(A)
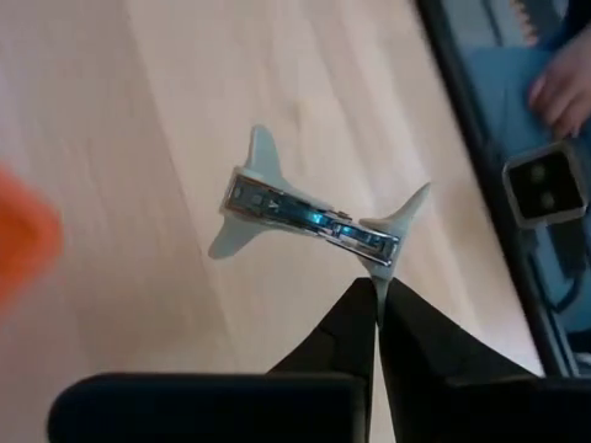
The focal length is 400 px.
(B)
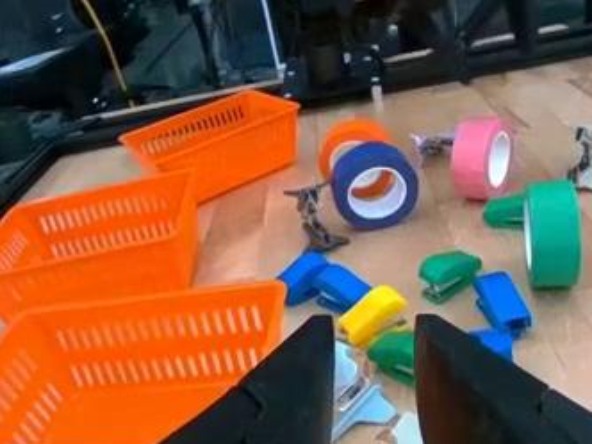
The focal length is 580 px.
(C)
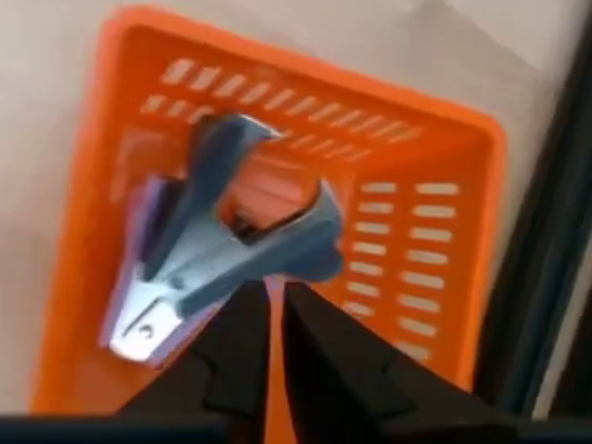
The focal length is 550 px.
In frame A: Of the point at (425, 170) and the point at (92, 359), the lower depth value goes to the point at (92, 359).
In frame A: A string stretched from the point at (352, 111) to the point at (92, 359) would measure 6.7 in.
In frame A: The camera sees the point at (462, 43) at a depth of 11.0 in.
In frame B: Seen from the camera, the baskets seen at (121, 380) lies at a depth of 12.9 in.
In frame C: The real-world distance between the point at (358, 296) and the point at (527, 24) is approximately 5.6 in.
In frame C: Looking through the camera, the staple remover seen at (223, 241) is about 5.6 in away.
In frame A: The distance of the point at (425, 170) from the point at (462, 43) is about 4.4 in.
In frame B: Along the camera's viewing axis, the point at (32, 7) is 96.7 in out.
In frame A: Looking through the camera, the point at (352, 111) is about 8.9 in away.
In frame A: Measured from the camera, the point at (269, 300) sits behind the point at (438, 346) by 4.5 in.
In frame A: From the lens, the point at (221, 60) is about 7.7 in away.
